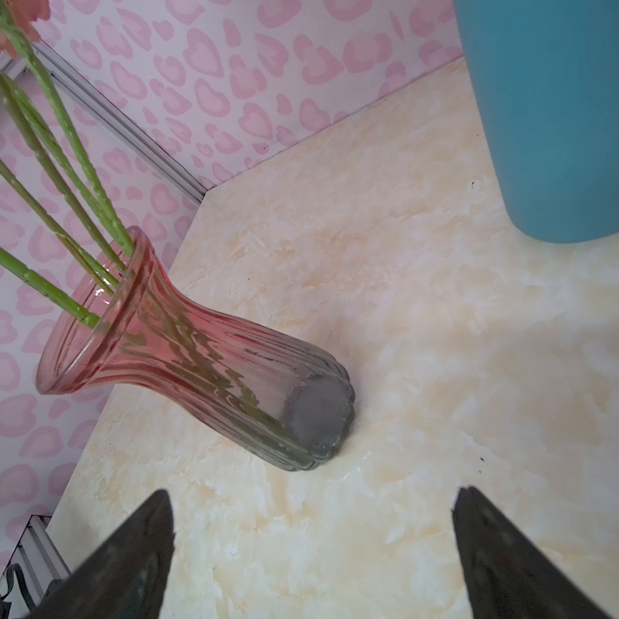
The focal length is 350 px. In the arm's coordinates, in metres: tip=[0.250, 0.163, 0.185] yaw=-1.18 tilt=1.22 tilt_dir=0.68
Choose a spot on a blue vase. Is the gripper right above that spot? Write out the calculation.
Blue vase: pixel (570, 65)
Going straight down, the gripper lands at: (496, 552)
Offset right in the picture ≈ 0.124 m
Offset up in the picture ≈ 0.167 m
Picture right, in the arm's axes = (cos(yaw), sin(yaw)) = (cos(-1.18), sin(-1.18)) = (0.381, -0.925)
Picture up, in the arm's axes = (-sin(yaw), cos(yaw)) = (0.925, 0.381)
Move = offset right · picture right + offset up · picture up = 0.124 · (0.381, -0.925) + 0.167 · (0.925, 0.381) = (0.202, -0.051) m
New position = tip + move = (0.250, 0.163) + (0.202, -0.051) = (0.452, 0.112) m
Distance to move = √(0.202² + (-0.051)²) = 0.208 m
Lined up (within 0.02 m)? 0.208 ≥ 0.02, so no
